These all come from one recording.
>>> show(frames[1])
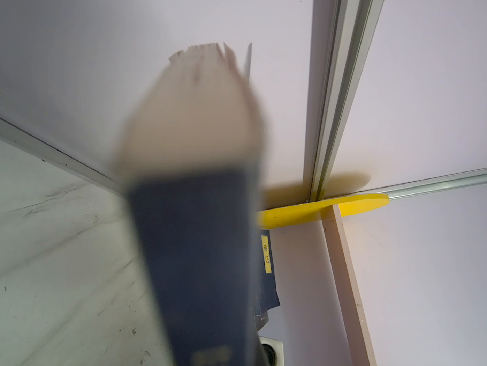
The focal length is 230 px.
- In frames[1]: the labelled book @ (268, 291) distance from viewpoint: 588 millimetres.
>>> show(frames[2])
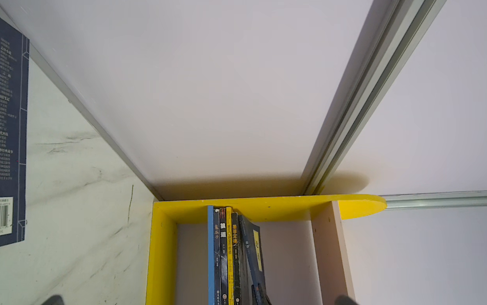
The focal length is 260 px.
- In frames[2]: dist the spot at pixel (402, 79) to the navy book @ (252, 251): 410 millimetres.
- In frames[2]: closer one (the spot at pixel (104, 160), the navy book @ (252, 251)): The spot at pixel (104, 160).
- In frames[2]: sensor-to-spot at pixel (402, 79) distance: 382 millimetres.
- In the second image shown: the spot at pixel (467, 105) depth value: 446 millimetres.
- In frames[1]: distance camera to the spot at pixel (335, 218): 522 millimetres.
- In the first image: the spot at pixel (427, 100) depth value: 359 millimetres.
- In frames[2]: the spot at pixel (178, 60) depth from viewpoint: 325 millimetres.
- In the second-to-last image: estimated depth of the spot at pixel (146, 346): 426 millimetres.
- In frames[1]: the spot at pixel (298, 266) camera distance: 705 millimetres.
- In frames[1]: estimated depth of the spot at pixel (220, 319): 82 millimetres.
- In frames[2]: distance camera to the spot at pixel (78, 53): 299 millimetres.
